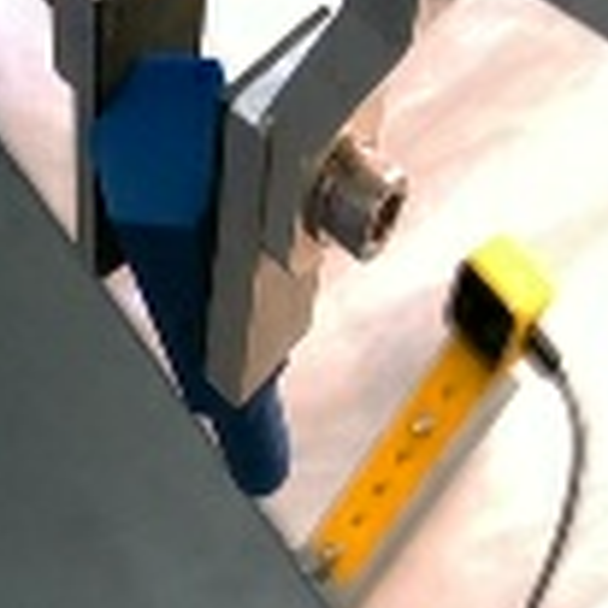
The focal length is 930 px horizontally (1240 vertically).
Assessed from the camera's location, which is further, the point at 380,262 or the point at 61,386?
the point at 380,262

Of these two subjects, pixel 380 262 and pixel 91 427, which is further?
pixel 380 262

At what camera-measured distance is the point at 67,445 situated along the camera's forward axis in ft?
1.794

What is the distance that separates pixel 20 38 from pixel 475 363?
0.469 metres

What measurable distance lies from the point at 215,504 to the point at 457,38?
0.317 m

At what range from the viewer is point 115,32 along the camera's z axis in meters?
0.129

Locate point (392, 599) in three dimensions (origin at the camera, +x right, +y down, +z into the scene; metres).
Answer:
(0.054, 0.138, 0.581)

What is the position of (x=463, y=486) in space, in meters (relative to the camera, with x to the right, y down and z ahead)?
(0.096, 0.086, 0.590)

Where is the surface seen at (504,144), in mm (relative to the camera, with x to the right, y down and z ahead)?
(130, -77, 666)

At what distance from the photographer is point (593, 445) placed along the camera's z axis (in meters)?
0.591

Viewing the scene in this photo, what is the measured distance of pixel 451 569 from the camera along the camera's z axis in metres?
0.580

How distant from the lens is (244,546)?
1.743ft

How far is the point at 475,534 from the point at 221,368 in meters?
0.475

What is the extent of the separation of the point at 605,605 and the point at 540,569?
0.124 feet

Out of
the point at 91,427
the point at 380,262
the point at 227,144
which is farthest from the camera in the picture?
the point at 380,262

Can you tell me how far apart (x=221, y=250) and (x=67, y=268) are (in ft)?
1.696

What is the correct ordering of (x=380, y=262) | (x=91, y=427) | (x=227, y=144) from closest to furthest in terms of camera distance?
(x=227, y=144) < (x=91, y=427) < (x=380, y=262)

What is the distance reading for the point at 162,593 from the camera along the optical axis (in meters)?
0.506

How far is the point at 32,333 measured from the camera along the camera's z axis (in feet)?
1.924

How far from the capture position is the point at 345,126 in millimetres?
108

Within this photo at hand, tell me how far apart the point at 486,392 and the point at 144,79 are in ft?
1.445

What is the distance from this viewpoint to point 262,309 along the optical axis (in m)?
0.127
